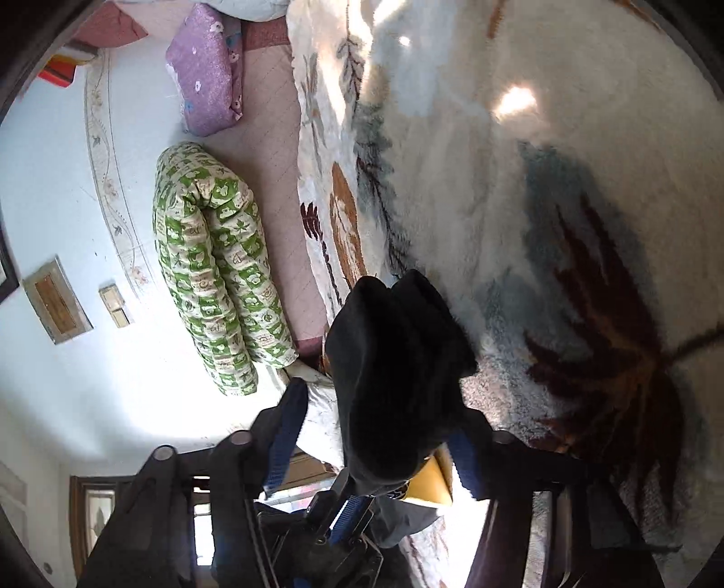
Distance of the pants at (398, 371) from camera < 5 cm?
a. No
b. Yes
a
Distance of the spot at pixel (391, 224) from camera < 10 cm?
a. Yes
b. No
b
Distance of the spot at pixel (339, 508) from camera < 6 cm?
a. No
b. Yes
a
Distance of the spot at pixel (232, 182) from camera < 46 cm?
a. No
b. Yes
b
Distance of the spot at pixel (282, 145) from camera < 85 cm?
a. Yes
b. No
a
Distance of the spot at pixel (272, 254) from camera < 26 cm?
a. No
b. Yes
a
